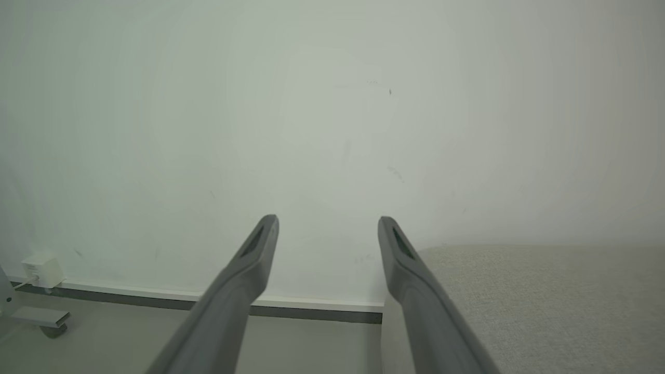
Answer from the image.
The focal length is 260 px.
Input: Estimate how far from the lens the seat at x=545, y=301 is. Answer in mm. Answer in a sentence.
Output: Seen from the camera, the seat at x=545, y=301 lies at a depth of 291 mm.
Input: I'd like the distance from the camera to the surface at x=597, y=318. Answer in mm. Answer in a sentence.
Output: Looking through the camera, the surface at x=597, y=318 is about 255 mm away.
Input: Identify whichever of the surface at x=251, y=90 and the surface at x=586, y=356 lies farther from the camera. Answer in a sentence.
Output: Of the surface at x=251, y=90 and the surface at x=586, y=356, the camera is farther from the surface at x=251, y=90.
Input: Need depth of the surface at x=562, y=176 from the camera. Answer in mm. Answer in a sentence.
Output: The distance between the lens and the surface at x=562, y=176 is 506 mm.
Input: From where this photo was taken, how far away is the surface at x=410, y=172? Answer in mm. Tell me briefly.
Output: The surface at x=410, y=172 sits 542 mm from the camera.
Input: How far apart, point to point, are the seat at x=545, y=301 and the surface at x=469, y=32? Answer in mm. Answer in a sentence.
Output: distance from the seat at x=545, y=301 to the surface at x=469, y=32 is roughly 447 mm
